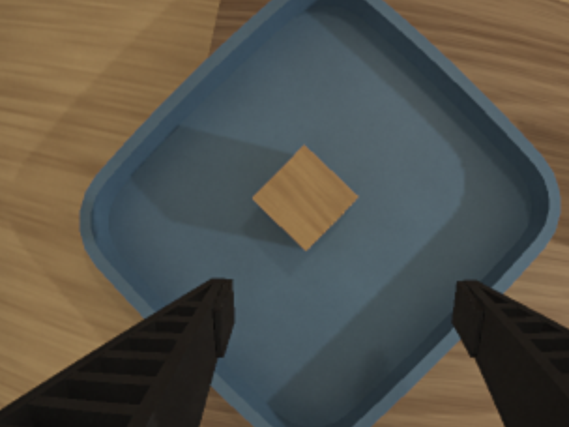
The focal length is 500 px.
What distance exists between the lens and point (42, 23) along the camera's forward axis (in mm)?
251

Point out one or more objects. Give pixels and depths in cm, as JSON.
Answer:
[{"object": "cube", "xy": [306, 197], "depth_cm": 20.0}, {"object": "tray", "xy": [377, 263], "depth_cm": 22.6}]

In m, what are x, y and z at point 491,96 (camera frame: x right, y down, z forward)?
(0.101, -0.060, 0.230)

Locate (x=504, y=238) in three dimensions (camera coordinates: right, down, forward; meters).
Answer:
(0.104, 0.011, 0.222)

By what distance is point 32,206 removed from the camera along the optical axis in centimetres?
24.4

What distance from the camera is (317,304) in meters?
0.23

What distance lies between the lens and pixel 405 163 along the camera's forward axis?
228 mm

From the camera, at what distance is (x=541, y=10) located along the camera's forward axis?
0.23m

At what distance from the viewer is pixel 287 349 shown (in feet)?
0.74

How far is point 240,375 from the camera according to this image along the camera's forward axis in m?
0.23

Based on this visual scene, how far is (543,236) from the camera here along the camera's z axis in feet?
0.66
